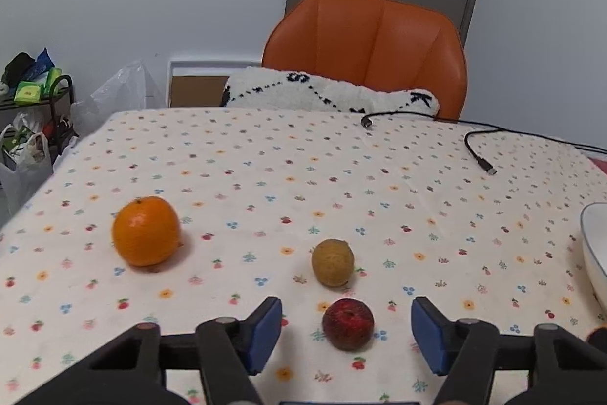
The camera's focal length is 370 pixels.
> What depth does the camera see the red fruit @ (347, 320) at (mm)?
168
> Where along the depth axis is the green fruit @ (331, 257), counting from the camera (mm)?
201
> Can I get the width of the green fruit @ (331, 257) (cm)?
2.4
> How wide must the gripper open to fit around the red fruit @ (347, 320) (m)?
0.025
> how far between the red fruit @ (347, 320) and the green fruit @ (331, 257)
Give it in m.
0.043
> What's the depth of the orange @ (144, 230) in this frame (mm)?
178
